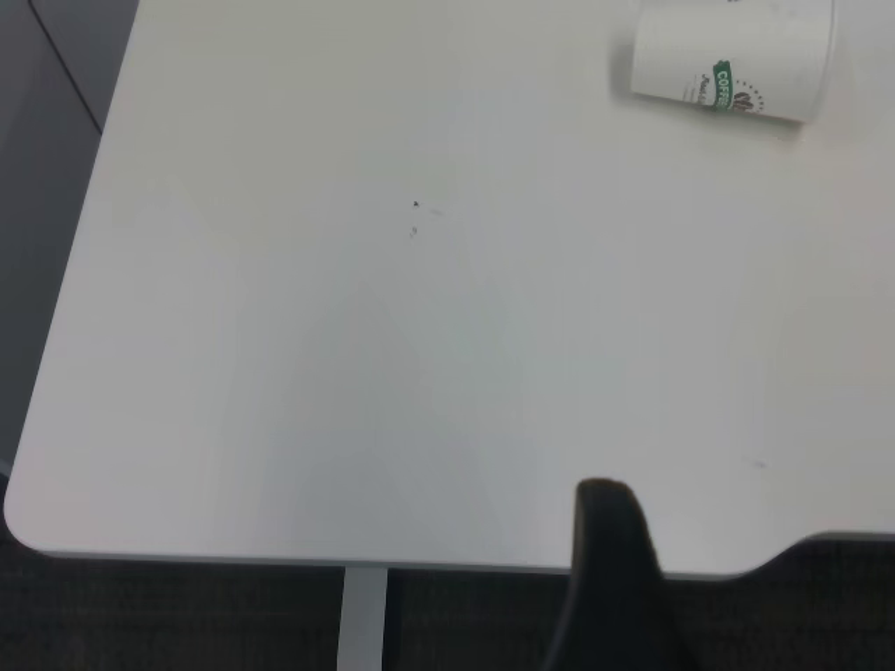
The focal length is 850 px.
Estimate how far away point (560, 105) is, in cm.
59.8
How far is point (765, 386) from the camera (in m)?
0.504
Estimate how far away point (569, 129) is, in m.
0.589
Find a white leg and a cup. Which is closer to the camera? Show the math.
White leg: at (361, 628), depth ≈ 120.7 cm
Cup: at (753, 56), depth ≈ 54.2 cm
Comparison: 54.2 < 120.7
Answer: cup
